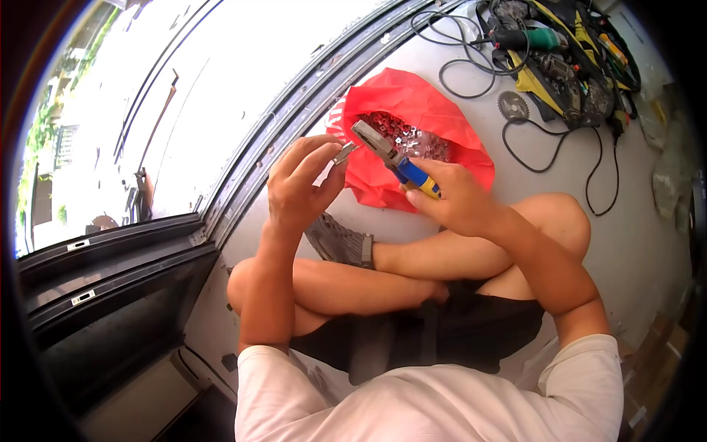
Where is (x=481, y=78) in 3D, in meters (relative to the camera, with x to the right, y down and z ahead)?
(0.322, -0.399, 0.449)

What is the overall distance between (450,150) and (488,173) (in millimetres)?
108

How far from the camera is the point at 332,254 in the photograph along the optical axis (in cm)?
49.0

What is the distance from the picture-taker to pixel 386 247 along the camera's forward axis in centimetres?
47.4

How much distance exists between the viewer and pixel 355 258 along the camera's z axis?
492mm

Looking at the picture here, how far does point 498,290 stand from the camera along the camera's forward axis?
34.8cm

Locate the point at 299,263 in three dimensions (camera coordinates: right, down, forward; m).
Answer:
(-0.124, 0.072, 0.434)

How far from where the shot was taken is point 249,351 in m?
0.282

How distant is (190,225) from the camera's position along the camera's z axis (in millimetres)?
623

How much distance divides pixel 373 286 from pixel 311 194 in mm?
265

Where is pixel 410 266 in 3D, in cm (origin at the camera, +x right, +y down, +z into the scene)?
(9.8, 7.9, 44.2)

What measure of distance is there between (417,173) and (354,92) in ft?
0.905

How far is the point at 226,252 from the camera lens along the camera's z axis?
2.193 feet

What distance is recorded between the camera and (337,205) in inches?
22.75

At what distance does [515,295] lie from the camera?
33.0 centimetres

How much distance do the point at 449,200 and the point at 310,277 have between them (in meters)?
0.291

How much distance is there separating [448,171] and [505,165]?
0.368m

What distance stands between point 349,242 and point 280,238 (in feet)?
0.755
